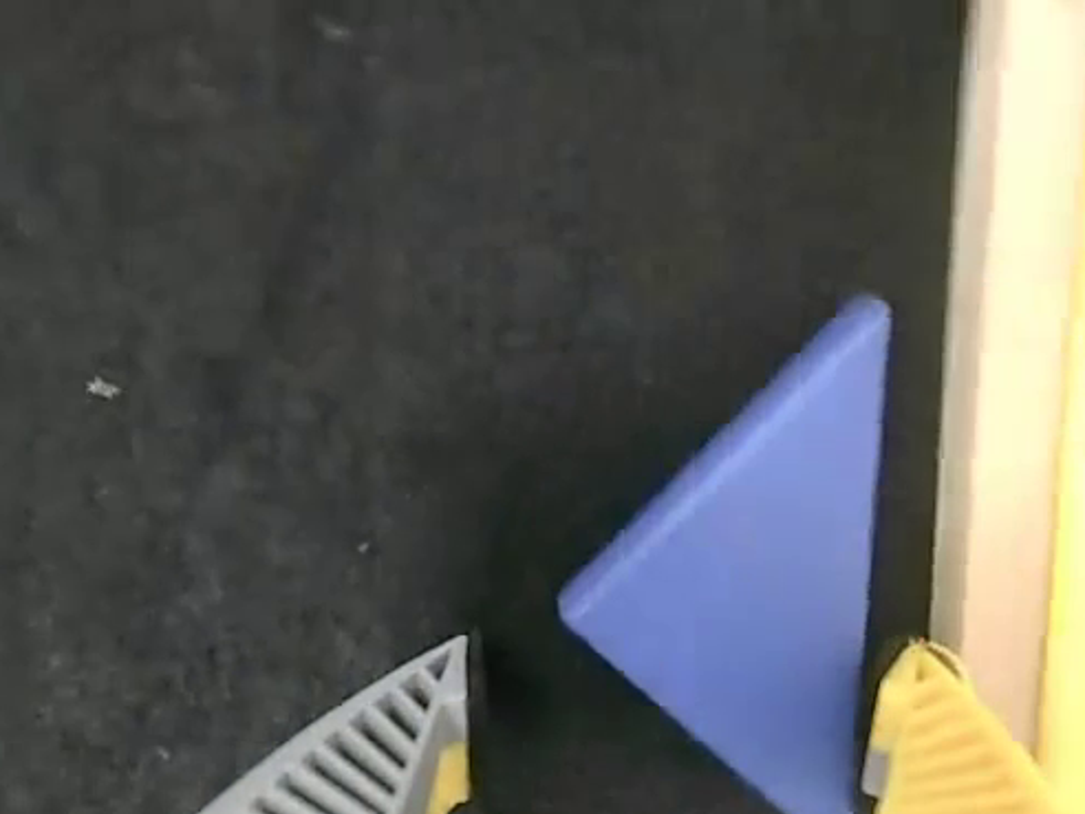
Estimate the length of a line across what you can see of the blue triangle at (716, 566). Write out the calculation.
Real size ≈ 3.0 cm
Edge pixels: (597, 558), (867, 578)
Size in pixels = √((867 - 597)² + (578 - 558)²) = 271 px
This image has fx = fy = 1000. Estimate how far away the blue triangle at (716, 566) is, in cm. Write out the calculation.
Distance from the camera = focal length × real size / size in pixels = 1000 × 3.0 / 271 = 11.1 cm
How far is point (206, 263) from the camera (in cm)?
10.8
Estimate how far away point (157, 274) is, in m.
0.108
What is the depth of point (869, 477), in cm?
10.7
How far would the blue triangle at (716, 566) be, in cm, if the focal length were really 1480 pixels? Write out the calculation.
Distance from the camera = focal length × real size / size in pixels = 1480 × 3.0 / 271 = 16.4 cm
